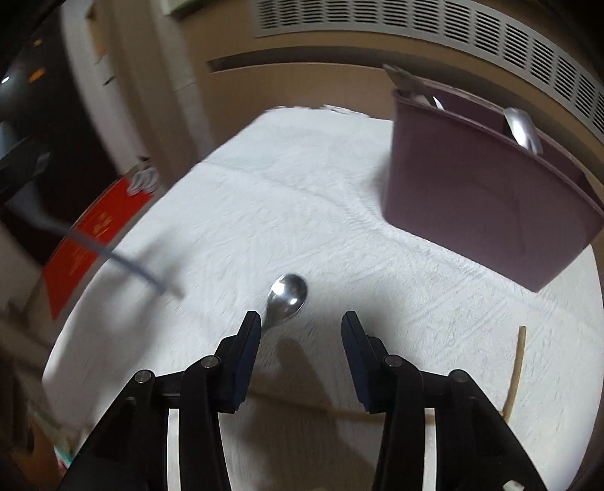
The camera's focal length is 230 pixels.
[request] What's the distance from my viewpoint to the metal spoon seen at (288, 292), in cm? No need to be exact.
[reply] ~15 cm
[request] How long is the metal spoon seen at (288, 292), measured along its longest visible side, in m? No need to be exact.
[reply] ~0.04 m
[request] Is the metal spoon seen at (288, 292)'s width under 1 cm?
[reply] nope
